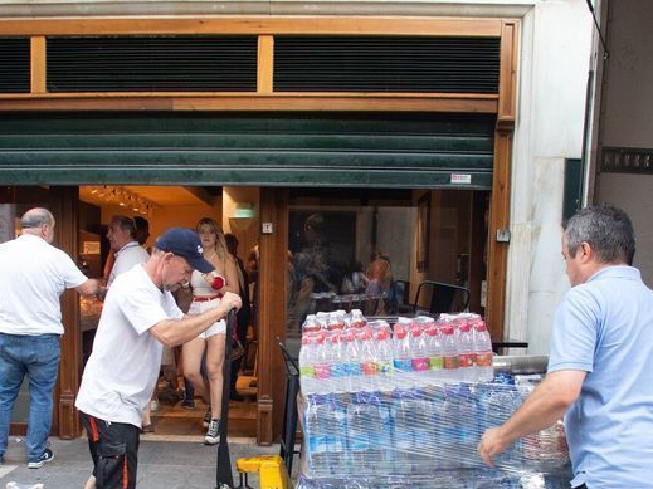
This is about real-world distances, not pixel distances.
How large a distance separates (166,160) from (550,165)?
126 inches

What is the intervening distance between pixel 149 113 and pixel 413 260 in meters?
2.69

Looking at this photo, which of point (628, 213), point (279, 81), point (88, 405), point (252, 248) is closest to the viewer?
point (88, 405)

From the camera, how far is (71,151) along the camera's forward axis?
20.5 feet

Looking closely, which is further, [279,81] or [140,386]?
[279,81]

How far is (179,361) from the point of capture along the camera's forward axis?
7950mm

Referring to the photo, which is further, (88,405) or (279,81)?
(279,81)

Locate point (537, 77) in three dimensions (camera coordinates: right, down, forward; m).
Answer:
(1.70, -1.33, 6.16)

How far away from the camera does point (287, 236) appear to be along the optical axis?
21.6 ft

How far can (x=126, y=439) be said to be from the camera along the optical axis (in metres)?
3.48

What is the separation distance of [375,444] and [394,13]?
13.0 feet

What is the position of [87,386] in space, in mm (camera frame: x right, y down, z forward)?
(-1211, 719, 3541)

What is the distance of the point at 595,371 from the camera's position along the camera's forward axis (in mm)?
2595

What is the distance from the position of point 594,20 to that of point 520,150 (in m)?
1.67

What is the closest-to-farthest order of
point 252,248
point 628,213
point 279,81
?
point 628,213
point 279,81
point 252,248

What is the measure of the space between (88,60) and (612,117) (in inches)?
163

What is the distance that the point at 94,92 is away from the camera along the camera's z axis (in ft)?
20.3

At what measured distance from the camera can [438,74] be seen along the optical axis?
6.23 metres

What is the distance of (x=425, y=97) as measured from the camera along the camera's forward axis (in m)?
6.18

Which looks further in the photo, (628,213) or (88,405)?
(628,213)

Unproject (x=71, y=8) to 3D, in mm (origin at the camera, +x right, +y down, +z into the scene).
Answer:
(-2171, -1985, 6216)

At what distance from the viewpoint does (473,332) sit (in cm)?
369

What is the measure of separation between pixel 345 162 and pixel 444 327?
9.23 feet
